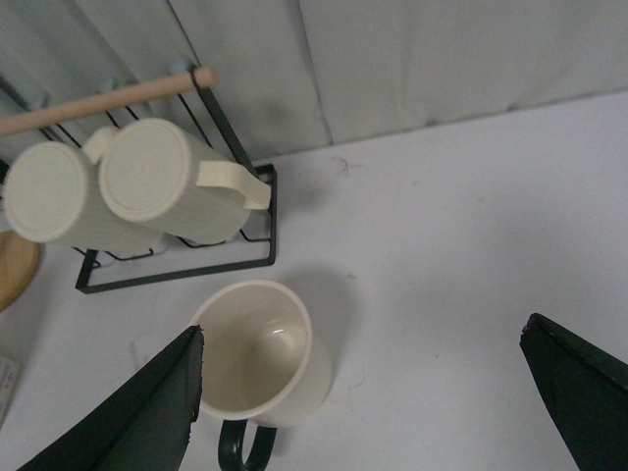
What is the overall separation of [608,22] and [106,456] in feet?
1.470

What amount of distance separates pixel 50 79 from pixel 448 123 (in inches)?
15.48

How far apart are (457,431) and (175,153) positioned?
27.9cm

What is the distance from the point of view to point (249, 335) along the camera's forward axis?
0.344 m

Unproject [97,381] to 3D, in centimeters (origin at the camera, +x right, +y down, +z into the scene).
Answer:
(-20.7, 13.4, 36.9)

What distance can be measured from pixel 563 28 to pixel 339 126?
0.710 ft

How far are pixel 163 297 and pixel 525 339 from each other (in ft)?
1.213

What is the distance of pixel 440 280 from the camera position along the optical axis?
13.57 inches

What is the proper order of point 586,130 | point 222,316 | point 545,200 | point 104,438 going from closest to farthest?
point 104,438, point 222,316, point 545,200, point 586,130

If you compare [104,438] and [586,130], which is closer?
[104,438]

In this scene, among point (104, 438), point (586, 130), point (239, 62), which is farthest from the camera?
point (586, 130)

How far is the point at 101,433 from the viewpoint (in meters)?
0.065

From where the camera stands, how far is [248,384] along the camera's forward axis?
0.330 metres

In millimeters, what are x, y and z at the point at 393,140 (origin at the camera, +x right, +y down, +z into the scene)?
(90, -113, 443)

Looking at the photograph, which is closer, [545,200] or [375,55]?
[375,55]

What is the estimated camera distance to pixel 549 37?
339 millimetres

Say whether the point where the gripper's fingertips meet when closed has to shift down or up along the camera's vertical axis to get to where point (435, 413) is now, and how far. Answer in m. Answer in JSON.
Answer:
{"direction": "down", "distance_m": 0.107}

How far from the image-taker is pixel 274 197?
0.432 metres

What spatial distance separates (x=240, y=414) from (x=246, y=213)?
0.167m

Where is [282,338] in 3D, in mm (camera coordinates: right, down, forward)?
(-29, 87, 348)

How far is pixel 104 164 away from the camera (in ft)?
0.895

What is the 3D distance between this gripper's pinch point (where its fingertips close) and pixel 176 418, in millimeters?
44

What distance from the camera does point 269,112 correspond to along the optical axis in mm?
393

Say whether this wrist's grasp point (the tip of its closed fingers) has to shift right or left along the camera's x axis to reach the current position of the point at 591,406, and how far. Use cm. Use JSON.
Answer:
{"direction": "right", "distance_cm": 4.8}

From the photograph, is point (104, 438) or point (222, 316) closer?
point (104, 438)

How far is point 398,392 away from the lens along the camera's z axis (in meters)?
0.303

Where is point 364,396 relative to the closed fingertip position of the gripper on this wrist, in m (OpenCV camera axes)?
(0.031, 0.101, 0.207)
